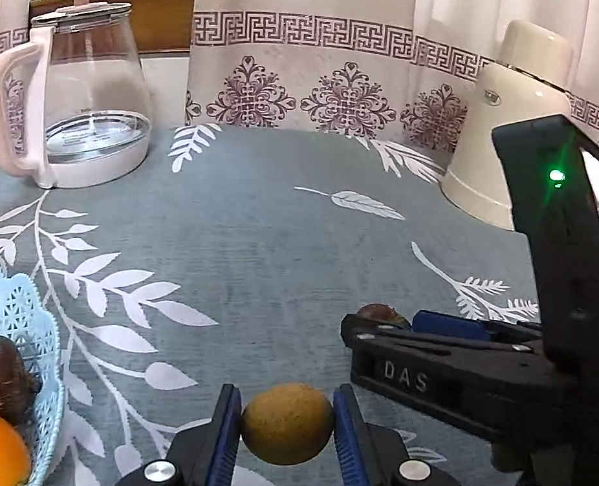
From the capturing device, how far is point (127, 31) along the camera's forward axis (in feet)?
1.15

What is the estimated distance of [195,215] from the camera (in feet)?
1.13

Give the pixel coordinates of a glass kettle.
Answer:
(88, 101)

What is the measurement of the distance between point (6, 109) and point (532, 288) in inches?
20.60

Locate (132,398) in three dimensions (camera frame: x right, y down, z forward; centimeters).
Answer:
(-8.9, 8.1, 18.7)

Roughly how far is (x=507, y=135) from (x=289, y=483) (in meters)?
0.17

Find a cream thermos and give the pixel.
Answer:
[515, 113]

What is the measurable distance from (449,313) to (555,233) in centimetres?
19.6

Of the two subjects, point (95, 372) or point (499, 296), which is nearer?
point (95, 372)

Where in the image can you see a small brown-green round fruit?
(286, 424)

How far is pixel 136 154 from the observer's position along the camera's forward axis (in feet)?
1.36

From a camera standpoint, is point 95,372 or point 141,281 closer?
point 95,372

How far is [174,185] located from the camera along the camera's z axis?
388 mm

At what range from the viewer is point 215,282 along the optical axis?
10.83 inches

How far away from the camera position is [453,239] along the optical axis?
1.241 ft

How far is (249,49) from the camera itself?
0.54 m

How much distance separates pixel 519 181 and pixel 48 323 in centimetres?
20.8

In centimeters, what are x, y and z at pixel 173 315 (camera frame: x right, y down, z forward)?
(-8.1, 4.5, 24.4)

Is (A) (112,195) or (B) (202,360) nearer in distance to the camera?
(B) (202,360)

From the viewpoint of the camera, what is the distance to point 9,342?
0.483 ft
